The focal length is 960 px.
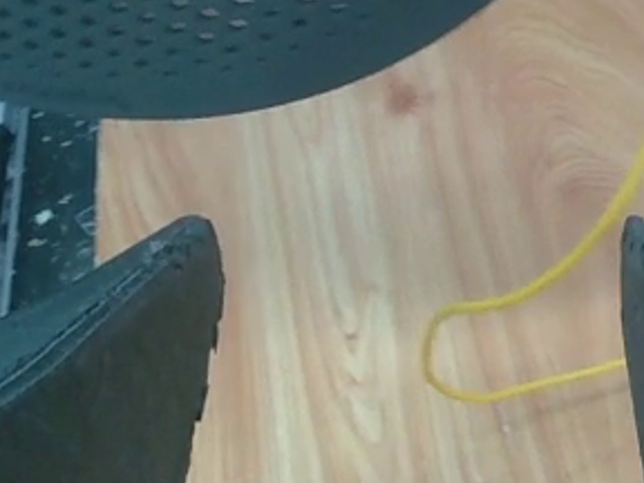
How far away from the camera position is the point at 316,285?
315mm

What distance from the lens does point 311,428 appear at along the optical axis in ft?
0.940

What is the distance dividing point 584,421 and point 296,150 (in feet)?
0.470

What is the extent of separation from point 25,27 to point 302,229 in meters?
0.185

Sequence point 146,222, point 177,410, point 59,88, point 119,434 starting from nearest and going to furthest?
point 119,434 → point 177,410 → point 59,88 → point 146,222

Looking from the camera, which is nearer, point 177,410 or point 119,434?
point 119,434

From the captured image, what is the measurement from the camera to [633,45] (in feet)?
1.139

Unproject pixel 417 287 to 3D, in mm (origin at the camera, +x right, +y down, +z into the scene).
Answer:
(31, 14, 307)

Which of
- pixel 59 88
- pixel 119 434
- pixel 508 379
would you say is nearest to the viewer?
pixel 119 434

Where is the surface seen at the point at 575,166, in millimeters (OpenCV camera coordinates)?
(87, -25, 321)

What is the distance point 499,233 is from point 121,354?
0.215 metres

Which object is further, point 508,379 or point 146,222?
point 146,222

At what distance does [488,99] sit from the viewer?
1.138 ft

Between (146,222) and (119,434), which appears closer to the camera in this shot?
(119,434)

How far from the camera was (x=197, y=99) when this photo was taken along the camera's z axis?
0.500 ft

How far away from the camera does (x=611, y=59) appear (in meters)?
0.347

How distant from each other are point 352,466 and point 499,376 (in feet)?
0.160

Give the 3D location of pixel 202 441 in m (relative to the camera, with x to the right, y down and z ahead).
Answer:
(-0.033, 0.057, 0.292)

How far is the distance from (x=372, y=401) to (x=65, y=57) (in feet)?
0.534

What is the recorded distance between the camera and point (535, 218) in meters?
0.312

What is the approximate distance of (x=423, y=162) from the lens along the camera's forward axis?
33.6 centimetres

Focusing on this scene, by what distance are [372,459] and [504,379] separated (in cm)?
4.4

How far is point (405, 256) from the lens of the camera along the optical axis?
0.314 metres
